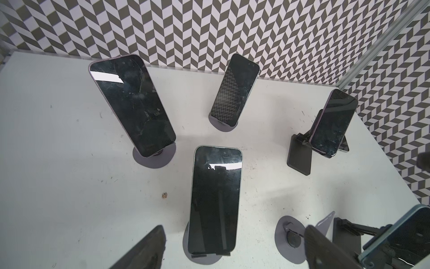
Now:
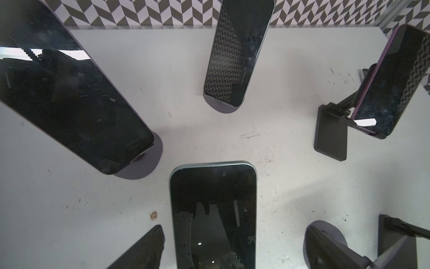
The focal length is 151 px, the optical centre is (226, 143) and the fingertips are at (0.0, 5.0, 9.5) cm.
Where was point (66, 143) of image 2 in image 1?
[127, 130]
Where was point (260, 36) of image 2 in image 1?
[250, 84]
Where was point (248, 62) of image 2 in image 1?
[242, 99]
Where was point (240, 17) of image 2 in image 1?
[238, 73]
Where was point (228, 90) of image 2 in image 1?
[228, 116]
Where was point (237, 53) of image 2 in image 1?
[236, 93]
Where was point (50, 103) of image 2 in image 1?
[128, 106]
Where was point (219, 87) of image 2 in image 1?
[221, 113]
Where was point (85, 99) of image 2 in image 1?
[145, 107]
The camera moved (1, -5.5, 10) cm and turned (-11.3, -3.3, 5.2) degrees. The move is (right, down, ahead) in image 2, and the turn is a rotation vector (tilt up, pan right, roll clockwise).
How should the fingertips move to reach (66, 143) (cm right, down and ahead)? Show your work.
Same point in image 1: (127, 130)
Lens distortion: small
Without the rotation = (127, 130) rotated by (11.3, 3.3, -5.2) degrees = (134, 109)
Disparity in x = 134 - 66 = 68 px
Pixels from centre = 134 - 226 = -92 px
Depth = (focal length * move right - pixels from centre * move ahead) / disparity = (151 * 1 - (-92) * 10) / 68 = (151 - (-920)) / 68 = 1071 / 68 = 15.8 cm
Right of the camera: about -16.9 cm
Down from the camera: about 0.0 cm
From the fingertips = (right, down, depth) - fingertips = (-16.9, 0.0, 15.8) - (0.0, 5.0, 9.5) = (-16.9, -5.0, 6.3) cm
Between the fingers? no
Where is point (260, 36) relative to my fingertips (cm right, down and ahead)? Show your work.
Same point in image 1: (250, 84)
Lens distortion: small
Without the rotation = (250, 84) rotated by (11.3, 3.3, -5.2) degrees = (255, 43)
Disparity in y = 43 - 36 = 7 px, too small to triangulate
Depth by eye: about 22.6 cm
Right of the camera: about 5.0 cm
Down from the camera: about -15.1 cm
From the fingertips = (right, down, depth) - fingertips = (5.0, -15.1, 22.6) - (0.0, 5.0, 9.5) = (5.0, -20.1, 13.1) cm
Between the fingers? no
